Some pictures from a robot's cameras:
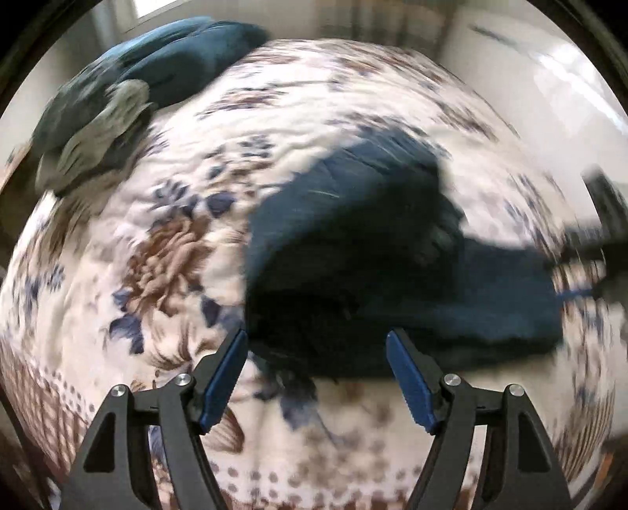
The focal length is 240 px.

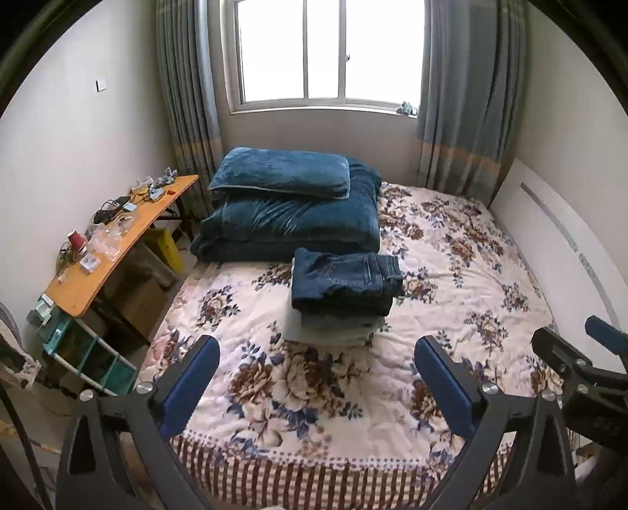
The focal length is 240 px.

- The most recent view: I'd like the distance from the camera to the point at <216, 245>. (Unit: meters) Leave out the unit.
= 1.013
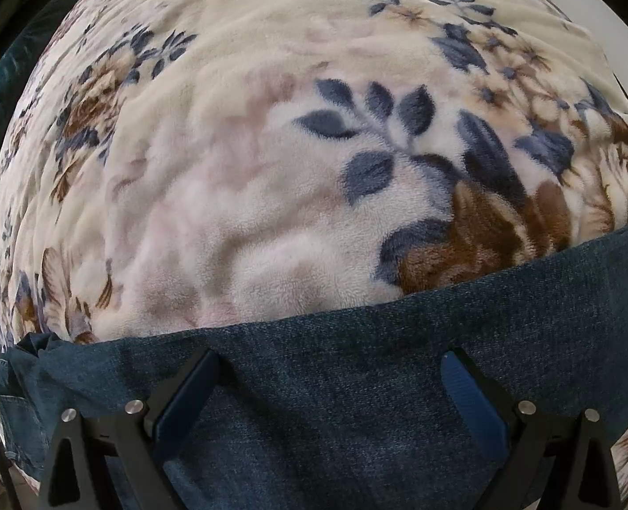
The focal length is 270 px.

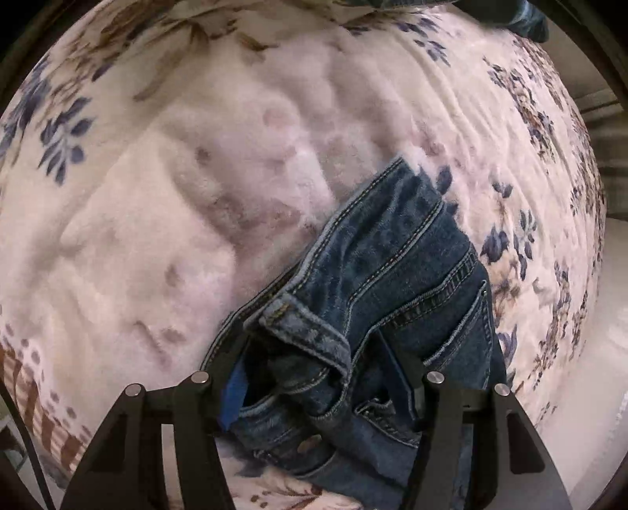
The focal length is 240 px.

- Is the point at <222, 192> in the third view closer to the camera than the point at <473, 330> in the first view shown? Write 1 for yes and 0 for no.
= 1
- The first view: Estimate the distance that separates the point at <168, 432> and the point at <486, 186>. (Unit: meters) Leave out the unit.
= 0.438
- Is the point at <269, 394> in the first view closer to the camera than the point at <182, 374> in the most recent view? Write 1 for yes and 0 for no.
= 0
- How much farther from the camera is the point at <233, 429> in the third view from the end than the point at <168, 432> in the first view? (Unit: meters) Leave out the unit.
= 0.466
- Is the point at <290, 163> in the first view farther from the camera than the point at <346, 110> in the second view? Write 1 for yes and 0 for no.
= 0
